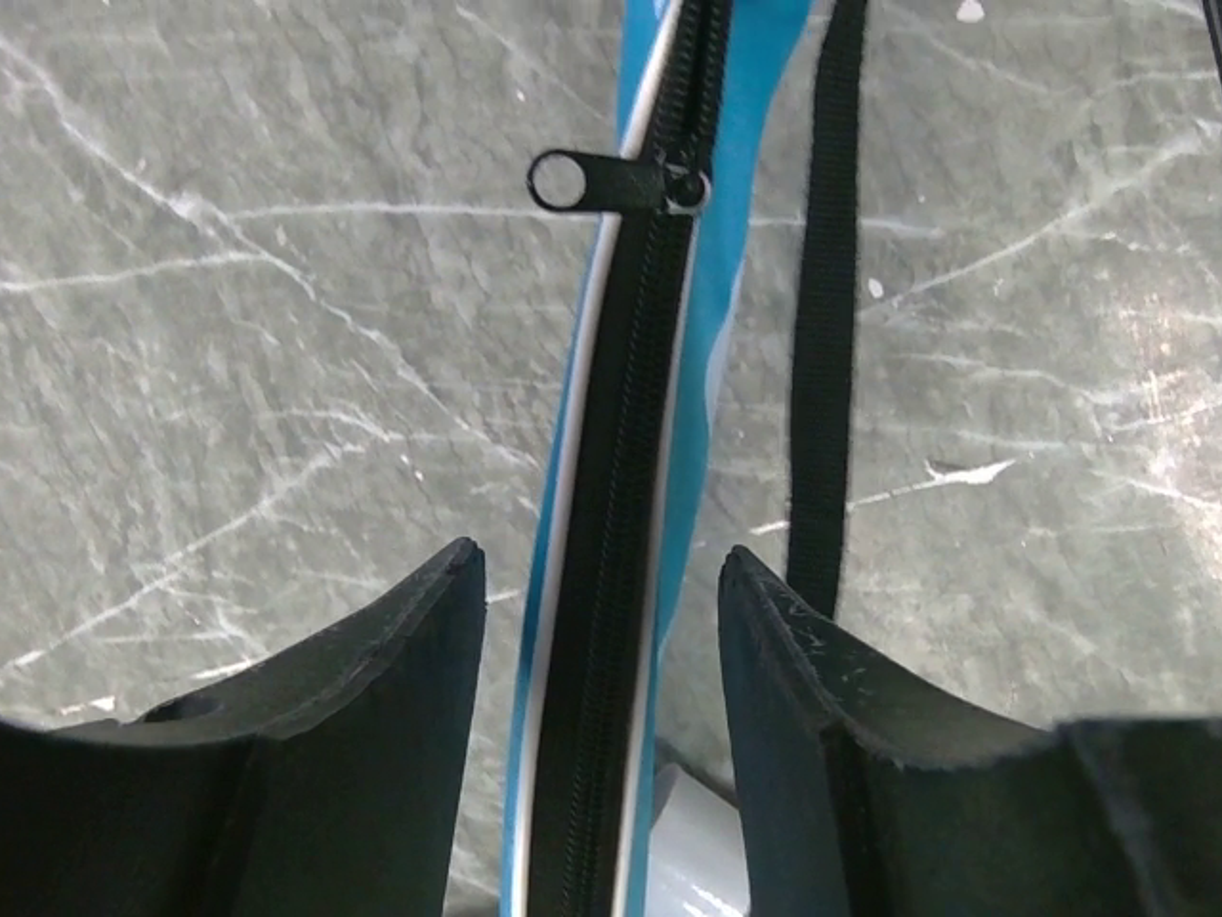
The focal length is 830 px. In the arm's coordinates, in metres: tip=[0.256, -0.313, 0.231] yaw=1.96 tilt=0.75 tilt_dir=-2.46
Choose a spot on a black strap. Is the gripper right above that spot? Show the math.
Black strap: pixel (827, 277)
Where the gripper would land: (603, 560)
Offset right in the image ≈ 0.027 m
Offset up in the image ≈ 0.060 m
Image right, in the arm's axes = (cos(yaw), sin(yaw)) = (cos(1.96), sin(1.96)) = (-0.379, 0.925)
Image up, in the arm's axes = (-sin(yaw), cos(yaw)) = (-0.925, -0.379)
Move = offset right × image right + offset up × image up = 0.027 × (-0.379, 0.925) + 0.060 × (-0.925, -0.379) = (-0.066, 0.002) m
Target = tip + move = (0.256, -0.313) + (-0.066, 0.002) = (0.190, -0.311) m
Distance to move = √((-0.066)² + 0.002²) = 0.066 m
Lined up (within 0.02 m)? 0.066 ≥ 0.02, so no
